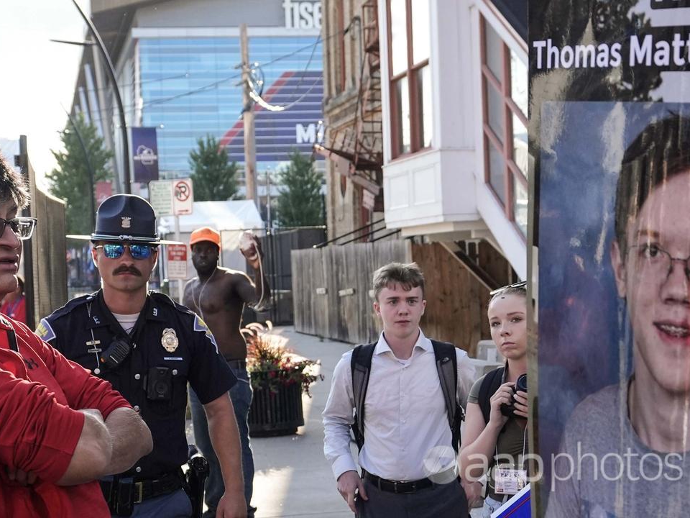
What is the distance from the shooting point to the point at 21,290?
960 cm

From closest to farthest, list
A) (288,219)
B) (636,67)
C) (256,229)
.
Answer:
(636,67)
(256,229)
(288,219)

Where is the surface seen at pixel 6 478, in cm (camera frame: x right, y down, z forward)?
(-83, 54, 258)

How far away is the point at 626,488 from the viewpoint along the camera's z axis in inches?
77.5

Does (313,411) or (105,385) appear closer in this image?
(105,385)

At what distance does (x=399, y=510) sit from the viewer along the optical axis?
4929 mm

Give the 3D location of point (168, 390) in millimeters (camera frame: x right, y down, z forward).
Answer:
(-713, 530, 4245)

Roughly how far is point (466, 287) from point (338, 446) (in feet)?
43.9

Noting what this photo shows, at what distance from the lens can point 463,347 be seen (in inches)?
703

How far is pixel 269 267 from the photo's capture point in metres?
34.6

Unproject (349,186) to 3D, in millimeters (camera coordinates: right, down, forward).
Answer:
(137, -2099, 30396)

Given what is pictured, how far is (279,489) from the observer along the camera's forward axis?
30.2 feet

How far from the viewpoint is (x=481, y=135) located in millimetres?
13711

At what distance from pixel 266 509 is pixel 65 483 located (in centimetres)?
603

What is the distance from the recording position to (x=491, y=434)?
4268mm

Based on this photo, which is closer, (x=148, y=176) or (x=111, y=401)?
(x=111, y=401)

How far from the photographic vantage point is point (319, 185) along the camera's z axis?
5977 cm

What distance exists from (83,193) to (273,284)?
3158cm

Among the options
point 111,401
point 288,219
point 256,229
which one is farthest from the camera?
point 288,219

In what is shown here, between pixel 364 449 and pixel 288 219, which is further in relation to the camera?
pixel 288 219

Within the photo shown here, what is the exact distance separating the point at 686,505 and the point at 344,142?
26102 millimetres

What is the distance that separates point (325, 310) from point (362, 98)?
5490 millimetres

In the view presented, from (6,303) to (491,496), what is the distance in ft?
20.8
